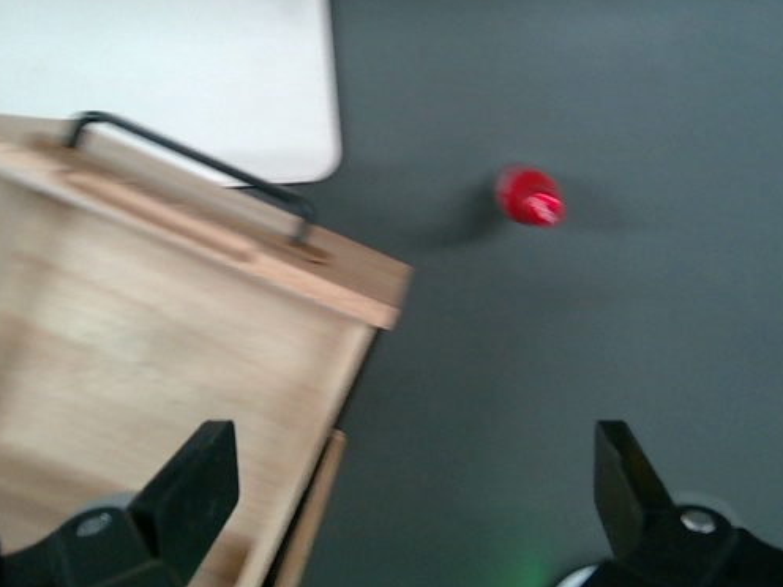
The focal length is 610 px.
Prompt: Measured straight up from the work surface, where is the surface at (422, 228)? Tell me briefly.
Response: The surface at (422, 228) is 0.0 cm above the work surface.

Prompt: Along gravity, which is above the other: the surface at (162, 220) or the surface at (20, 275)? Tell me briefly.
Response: The one that's higher is the surface at (162, 220).

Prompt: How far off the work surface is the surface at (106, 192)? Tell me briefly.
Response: The surface at (106, 192) is 34.7 cm above the work surface.

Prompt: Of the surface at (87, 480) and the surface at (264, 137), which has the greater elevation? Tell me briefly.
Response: The one that's higher is the surface at (87, 480).

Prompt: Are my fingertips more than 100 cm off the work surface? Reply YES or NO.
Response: NO.

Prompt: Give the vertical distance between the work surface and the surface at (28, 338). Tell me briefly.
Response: Relative to the work surface, the height of the surface at (28, 338) is 27.8 cm.

